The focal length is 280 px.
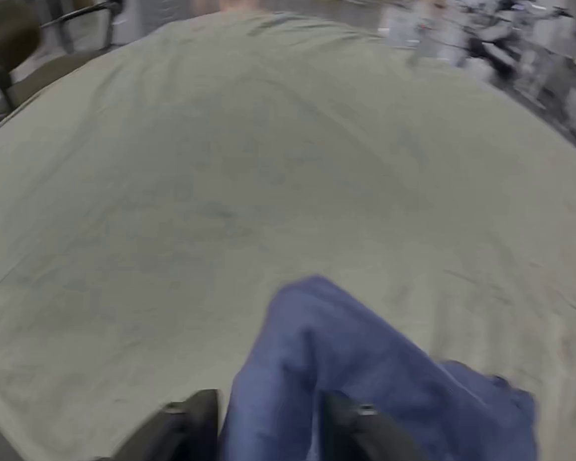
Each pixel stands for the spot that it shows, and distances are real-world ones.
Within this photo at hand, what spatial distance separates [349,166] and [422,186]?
0.09m

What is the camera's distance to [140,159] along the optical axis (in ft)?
0.92

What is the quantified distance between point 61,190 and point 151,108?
16.9 cm

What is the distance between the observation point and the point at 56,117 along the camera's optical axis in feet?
1.11

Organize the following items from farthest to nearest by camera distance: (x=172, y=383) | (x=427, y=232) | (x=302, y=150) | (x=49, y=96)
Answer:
(x=49, y=96)
(x=302, y=150)
(x=427, y=232)
(x=172, y=383)

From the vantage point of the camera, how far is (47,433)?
0.373 ft

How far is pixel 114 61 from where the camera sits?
46.9cm

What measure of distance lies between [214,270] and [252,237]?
4.2cm

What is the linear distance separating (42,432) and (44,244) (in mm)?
171

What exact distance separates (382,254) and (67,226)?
0.29 metres

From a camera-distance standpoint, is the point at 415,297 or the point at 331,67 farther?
the point at 331,67

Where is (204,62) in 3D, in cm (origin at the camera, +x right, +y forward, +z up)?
(-14.3, 44.6, 30.7)

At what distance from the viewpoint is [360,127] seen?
1.157ft

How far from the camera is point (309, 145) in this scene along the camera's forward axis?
0.32m

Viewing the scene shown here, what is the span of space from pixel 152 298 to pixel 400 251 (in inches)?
8.27

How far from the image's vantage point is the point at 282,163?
292 millimetres

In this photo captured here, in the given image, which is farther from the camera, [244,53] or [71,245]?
[244,53]

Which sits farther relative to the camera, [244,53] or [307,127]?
[244,53]

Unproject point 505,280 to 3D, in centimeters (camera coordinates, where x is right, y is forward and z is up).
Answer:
(22.8, 23.8, -4.3)

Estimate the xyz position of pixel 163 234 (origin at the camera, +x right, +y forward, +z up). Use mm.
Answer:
(-105, 225, -1)

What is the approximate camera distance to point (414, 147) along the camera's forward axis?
345 millimetres

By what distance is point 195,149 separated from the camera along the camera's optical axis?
0.29 m

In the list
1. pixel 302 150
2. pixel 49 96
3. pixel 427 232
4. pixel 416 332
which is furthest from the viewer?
pixel 49 96
